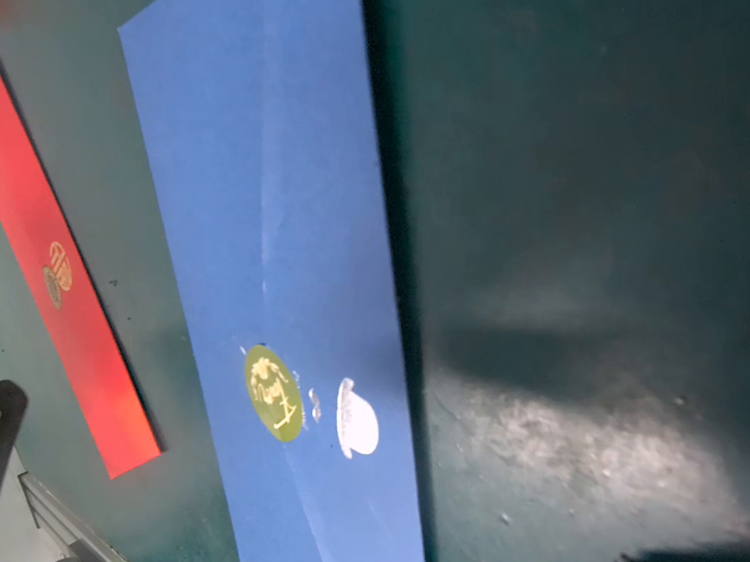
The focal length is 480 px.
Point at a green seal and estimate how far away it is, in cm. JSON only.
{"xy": [273, 386], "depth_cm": 15.7}
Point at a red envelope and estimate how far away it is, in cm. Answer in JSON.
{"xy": [7, 161], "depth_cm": 27.9}
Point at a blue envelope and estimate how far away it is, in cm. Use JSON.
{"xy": [244, 52], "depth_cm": 12.3}
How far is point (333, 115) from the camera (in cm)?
11.0
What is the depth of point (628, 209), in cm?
7.5
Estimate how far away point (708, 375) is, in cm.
7.4
